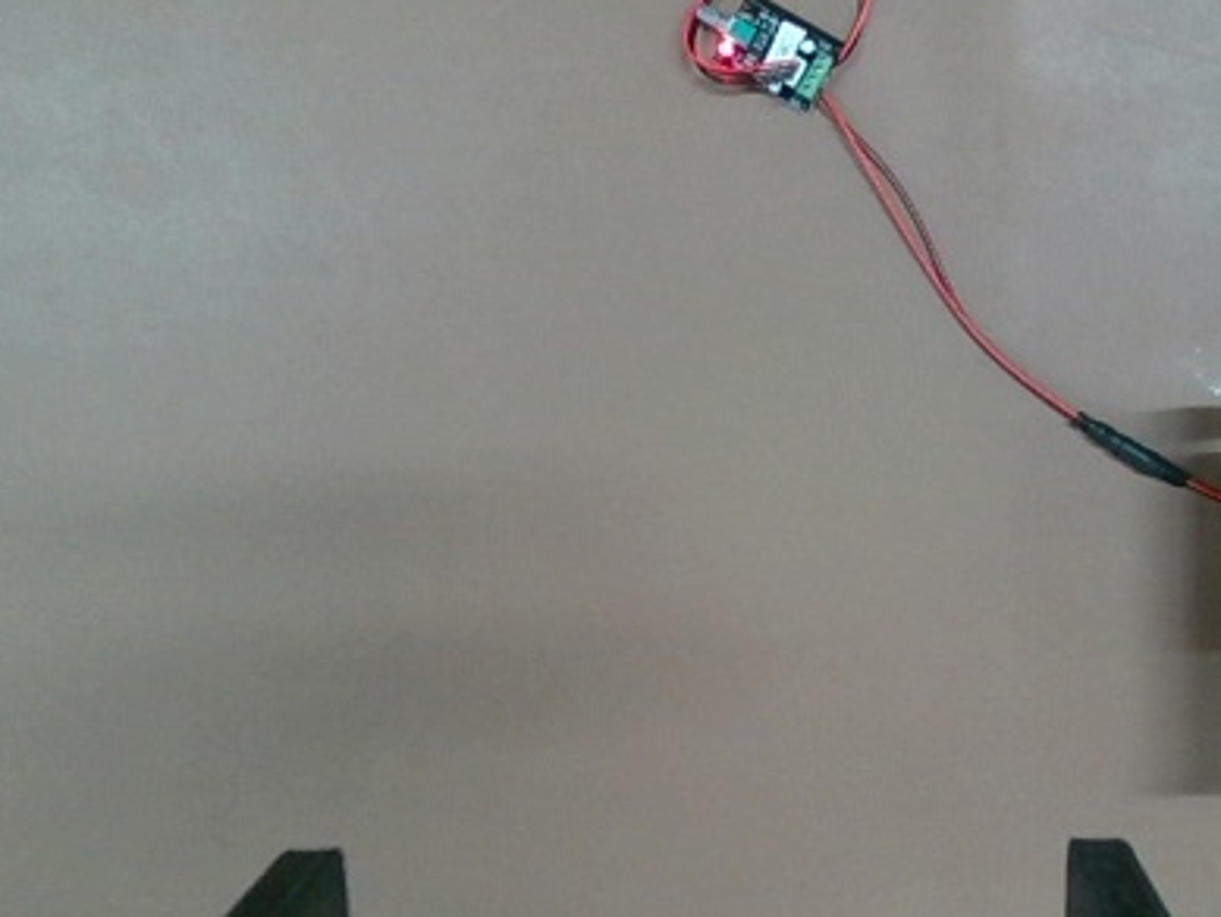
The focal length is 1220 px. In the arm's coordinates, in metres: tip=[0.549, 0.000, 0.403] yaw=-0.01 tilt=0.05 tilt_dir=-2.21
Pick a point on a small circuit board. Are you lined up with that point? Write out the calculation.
Small circuit board: pixel (773, 42)
Spot straight below the gripper: (796, 433)
Gap right in the image ~ -0.005 m
Gap up in the image ~ 0.177 m
Image right, in the arm's axes = (cos(yaw), sin(yaw)) = (cos(-0.01), sin(-0.01)) = (1.000, -0.010)
Image up, in the arm's axes = (-sin(yaw), cos(yaw)) = (0.010, 1.000)
Move = gap right * image right + gap up * image up = -0.005 * (1.000, -0.010) + 0.177 * (0.010, 1.000) = (-0.003, 0.177) m
Goal = tip + move = (0.549, 0.000) + (-0.003, 0.177) = (0.546, 0.177) m
Length of the move = sqrt((-0.003)**2 + 0.177**2) = 0.177 m
Lined up (within 0.02 m)? 0.177 >= 0.02, so no
